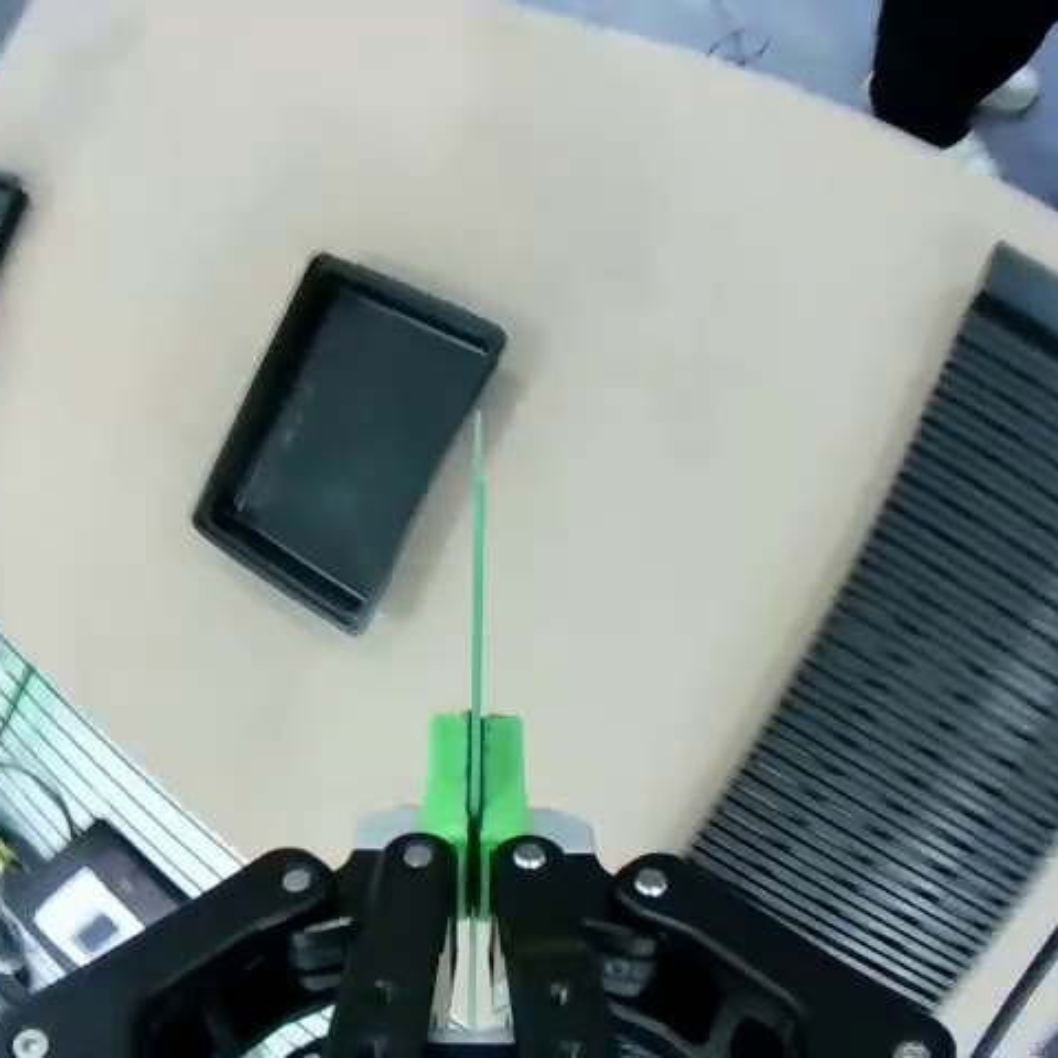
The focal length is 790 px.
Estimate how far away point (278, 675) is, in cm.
49.3
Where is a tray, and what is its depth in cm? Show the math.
Location: (371, 373)
Endpoints: (270, 580), (414, 289)
Apparent size = √((414 − 270)² + (580 − 289)²) = 325 px
True size ≈ 19.0 cm
Distance from the camera = focal length × true size / apparent size = 790 × 19.0 / 325 = 46.2 cm
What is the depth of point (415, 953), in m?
0.08
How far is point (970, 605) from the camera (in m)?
0.33
